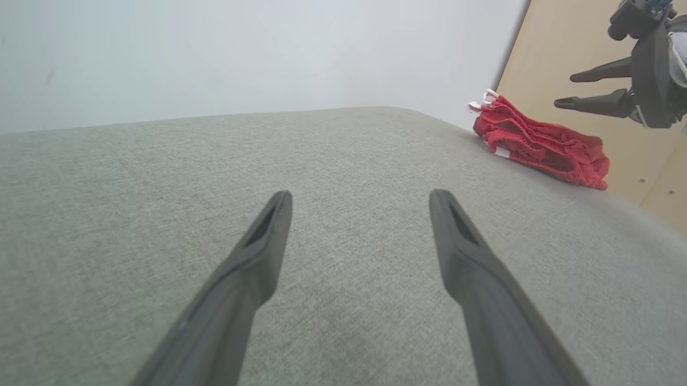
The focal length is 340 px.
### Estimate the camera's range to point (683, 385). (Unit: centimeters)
15.6 cm

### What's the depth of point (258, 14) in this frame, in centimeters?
50.1 cm

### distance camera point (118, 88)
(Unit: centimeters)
40.8 cm

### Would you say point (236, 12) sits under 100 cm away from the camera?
yes

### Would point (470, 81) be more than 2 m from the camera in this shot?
no

